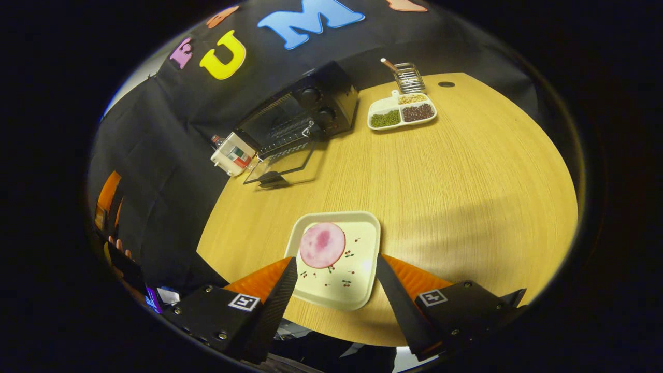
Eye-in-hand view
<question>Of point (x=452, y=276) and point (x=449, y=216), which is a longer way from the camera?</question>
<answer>point (x=449, y=216)</answer>
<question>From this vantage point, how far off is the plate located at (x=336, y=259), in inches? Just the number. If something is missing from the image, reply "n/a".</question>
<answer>8.0</answer>
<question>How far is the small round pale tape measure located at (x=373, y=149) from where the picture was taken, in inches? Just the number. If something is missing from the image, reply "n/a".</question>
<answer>n/a</answer>
